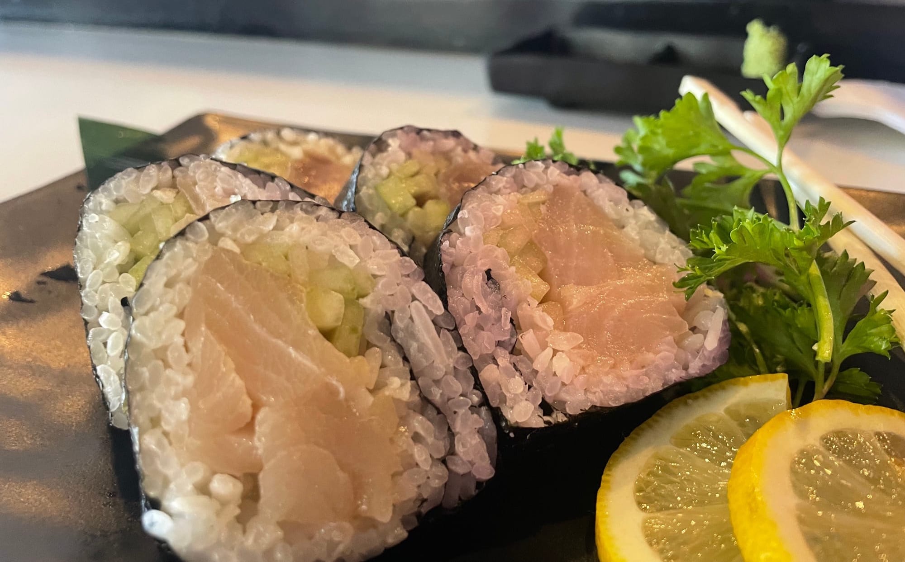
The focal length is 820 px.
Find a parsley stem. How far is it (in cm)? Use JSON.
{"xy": [821, 314], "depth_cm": 13.5}
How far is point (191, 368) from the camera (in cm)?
11.3
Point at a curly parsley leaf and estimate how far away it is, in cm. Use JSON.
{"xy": [759, 246], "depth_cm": 13.4}
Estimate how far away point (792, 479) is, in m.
0.115
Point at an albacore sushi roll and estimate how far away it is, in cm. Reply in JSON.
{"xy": [572, 294], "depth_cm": 14.3}
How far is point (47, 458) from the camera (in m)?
0.138
